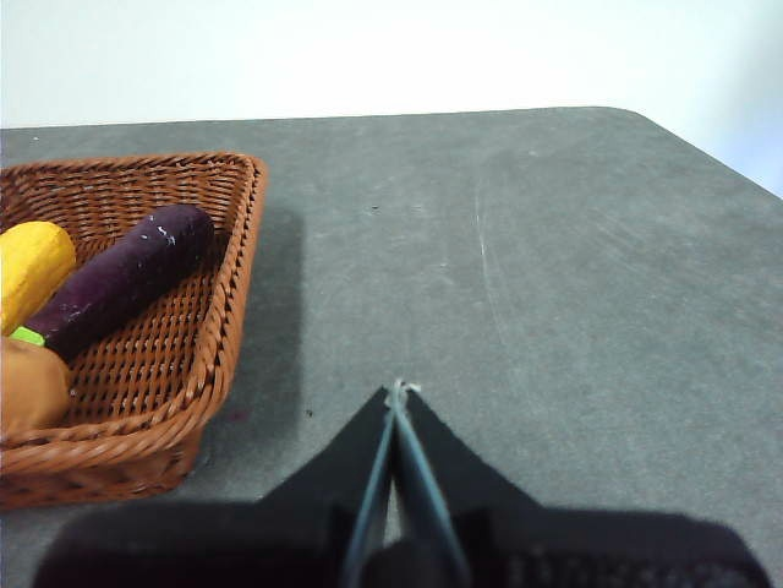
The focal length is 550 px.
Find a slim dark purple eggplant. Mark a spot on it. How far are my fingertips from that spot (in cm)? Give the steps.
Where the fingertips would meet: at (400, 398), depth ≈ 13.4 cm
Slim dark purple eggplant: at (164, 248), depth ≈ 33.5 cm
Ahead = object depth − fingertip depth = 33.5 − 13.4 = 20.1 cm
Right of the fingertips ≈ -14.3 cm
Down from the fingertips ≈ -5.3 cm
Total distance = √(ahead² + right² + down²) = √(20.1² + (-14.3)² + (-5.3)²) = 25.2 cm
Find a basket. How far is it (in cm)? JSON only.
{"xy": [151, 382], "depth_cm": 28.8}
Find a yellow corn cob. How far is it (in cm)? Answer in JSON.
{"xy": [37, 250], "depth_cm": 32.7}
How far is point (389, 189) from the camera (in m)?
0.53
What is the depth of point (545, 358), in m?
0.33
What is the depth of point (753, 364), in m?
0.32
